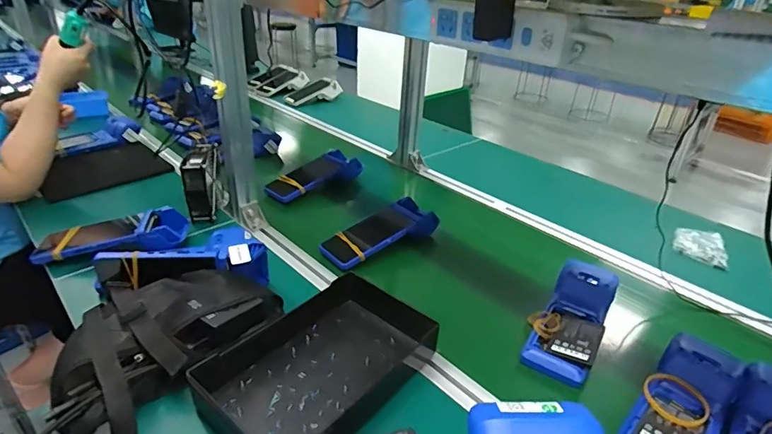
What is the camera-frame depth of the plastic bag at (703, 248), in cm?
87.8
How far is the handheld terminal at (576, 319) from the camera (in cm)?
65.0
